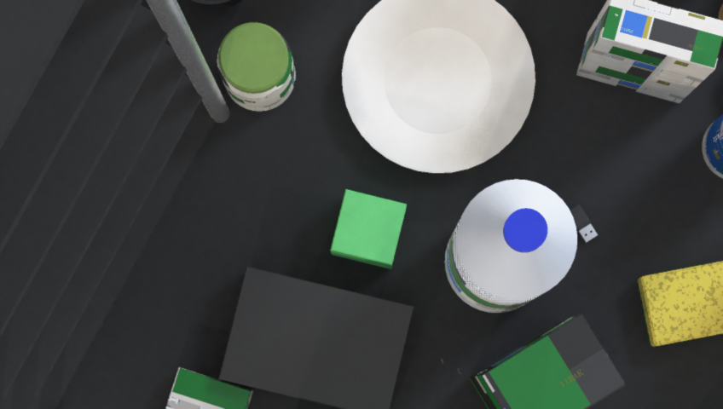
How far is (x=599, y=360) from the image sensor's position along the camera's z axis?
1.452 m

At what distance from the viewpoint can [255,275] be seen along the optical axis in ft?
5.222

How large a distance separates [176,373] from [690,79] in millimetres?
495

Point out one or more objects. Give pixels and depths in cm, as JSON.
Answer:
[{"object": "jar", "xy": [257, 66], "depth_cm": 155.2}, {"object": "box", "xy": [651, 48], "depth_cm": 147.8}]

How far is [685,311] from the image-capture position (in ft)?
5.255

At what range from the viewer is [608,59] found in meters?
1.549

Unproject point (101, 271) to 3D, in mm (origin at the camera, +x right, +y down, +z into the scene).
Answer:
(-203, 52, 1492)

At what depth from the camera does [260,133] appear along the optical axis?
1646 millimetres

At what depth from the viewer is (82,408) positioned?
1623 millimetres

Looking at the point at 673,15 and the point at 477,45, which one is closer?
the point at 673,15

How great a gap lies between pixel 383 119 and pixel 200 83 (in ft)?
0.785

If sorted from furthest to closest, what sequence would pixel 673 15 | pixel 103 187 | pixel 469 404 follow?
pixel 469 404
pixel 673 15
pixel 103 187

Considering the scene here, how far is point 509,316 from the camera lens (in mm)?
1630

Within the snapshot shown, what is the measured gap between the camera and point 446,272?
5.343ft

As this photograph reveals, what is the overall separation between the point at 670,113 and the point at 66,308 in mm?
544

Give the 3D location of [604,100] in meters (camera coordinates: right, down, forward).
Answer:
(0.210, -0.089, 1.648)

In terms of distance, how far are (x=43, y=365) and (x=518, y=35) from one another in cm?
49.0
